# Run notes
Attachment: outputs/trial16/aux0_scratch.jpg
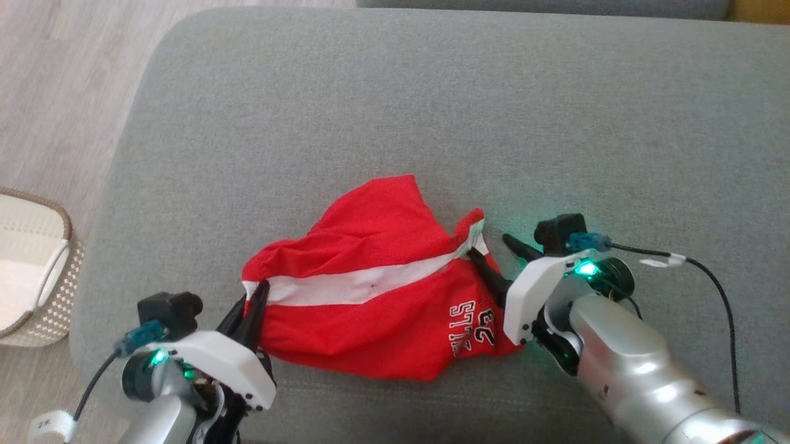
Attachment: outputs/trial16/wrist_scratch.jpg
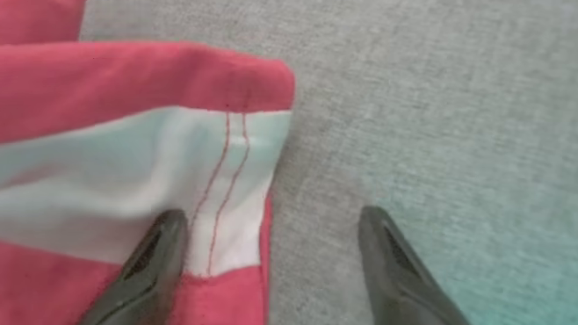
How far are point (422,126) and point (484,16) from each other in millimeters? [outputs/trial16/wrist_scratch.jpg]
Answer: I get 39 mm.
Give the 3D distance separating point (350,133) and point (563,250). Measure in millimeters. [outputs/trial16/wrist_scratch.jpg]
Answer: It's about 54 mm.
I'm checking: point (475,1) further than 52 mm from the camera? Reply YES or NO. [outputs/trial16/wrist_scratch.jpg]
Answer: YES
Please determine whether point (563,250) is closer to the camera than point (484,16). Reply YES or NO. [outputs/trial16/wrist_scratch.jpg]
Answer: YES
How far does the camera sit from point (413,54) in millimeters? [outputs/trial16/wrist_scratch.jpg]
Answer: Estimated at 125 mm.
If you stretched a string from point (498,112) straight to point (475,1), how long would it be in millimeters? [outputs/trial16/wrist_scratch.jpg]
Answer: approx 40 mm
